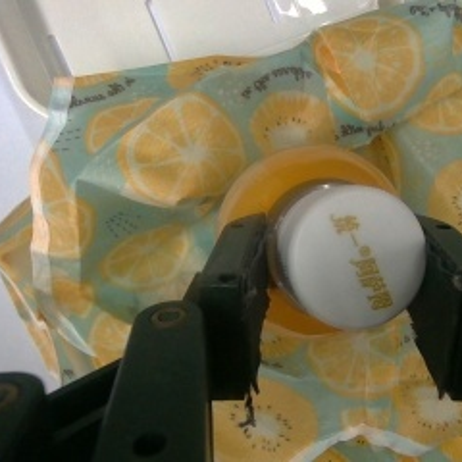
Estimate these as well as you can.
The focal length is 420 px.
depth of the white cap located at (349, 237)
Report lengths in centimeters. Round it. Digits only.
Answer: 9
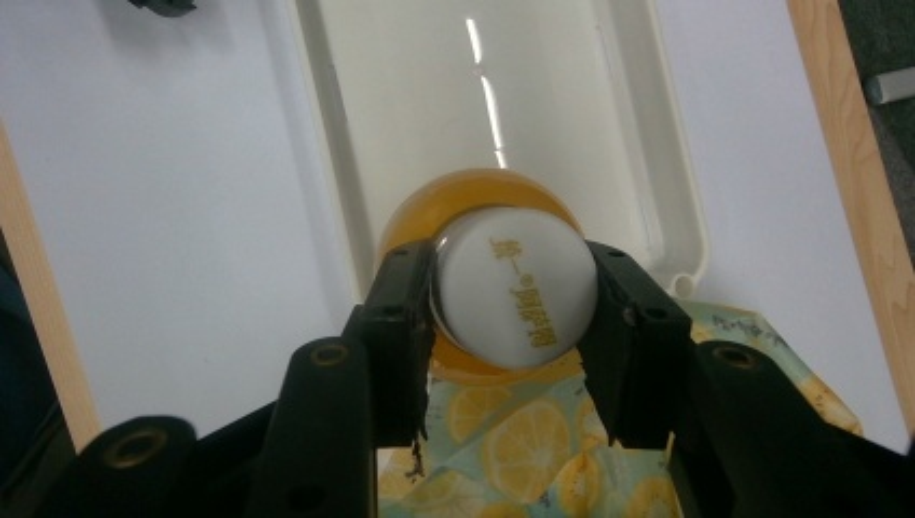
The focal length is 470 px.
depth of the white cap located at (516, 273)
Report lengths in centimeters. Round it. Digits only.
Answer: 9
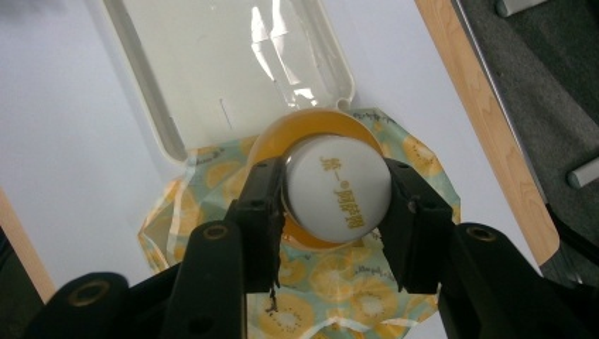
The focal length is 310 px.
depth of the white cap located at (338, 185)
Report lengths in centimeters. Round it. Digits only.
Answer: 9
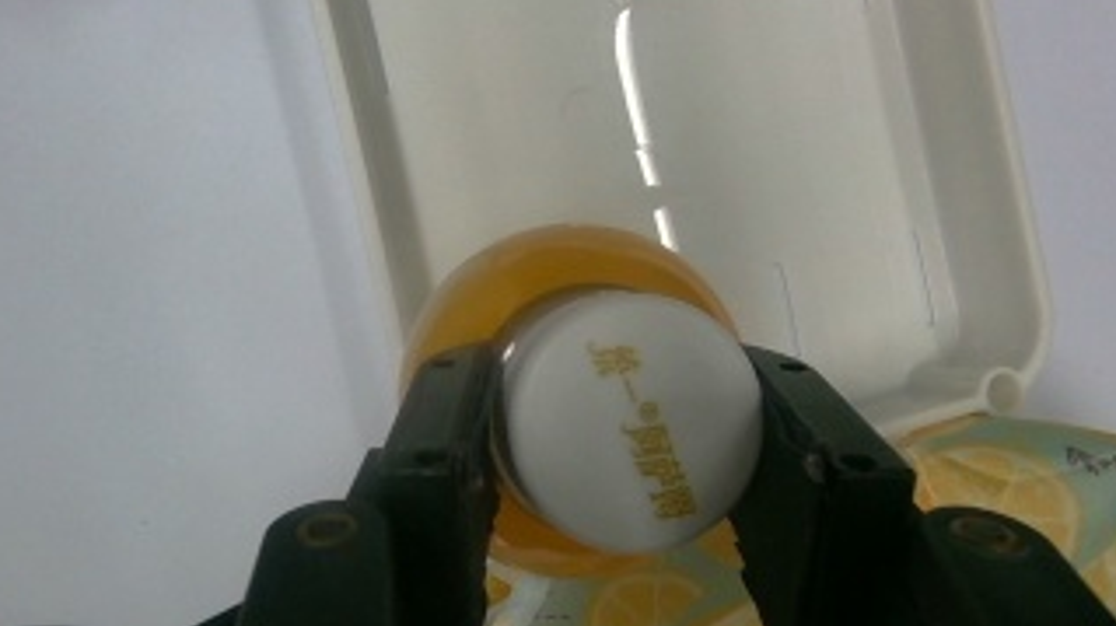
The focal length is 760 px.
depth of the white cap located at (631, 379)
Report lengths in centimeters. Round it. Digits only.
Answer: 9
